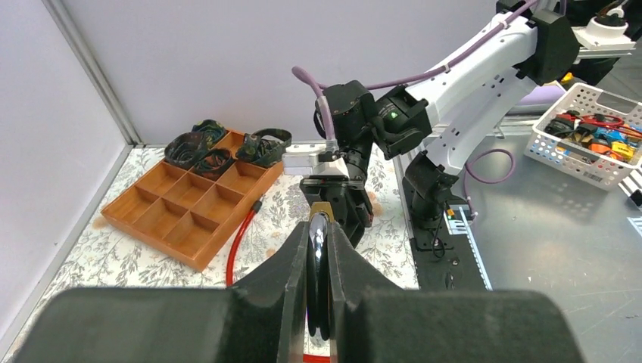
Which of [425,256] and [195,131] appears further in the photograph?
[195,131]

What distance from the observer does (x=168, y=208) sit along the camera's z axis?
716 millimetres

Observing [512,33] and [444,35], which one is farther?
[444,35]

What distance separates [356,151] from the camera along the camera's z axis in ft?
1.427

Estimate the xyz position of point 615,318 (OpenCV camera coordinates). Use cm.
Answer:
(49.1, 22.4, 54.0)

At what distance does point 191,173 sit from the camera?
0.746 metres

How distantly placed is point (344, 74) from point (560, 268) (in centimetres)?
62.3

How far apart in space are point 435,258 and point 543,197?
0.318 metres

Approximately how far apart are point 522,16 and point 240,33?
564mm

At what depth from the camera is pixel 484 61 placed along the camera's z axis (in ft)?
1.409

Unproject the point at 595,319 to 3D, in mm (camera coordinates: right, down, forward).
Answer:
(458, 226, 540)

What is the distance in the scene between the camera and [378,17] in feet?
2.365

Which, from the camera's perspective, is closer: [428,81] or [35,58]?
[428,81]

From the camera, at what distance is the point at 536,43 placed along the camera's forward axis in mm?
438

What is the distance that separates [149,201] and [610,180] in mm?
1026

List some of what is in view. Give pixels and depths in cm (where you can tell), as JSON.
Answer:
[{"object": "red cable", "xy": [238, 240]}, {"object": "padlock", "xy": [319, 261]}, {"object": "orange tray", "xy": [189, 219], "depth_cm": 68.0}]

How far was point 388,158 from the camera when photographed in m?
0.465

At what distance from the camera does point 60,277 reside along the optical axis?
629mm
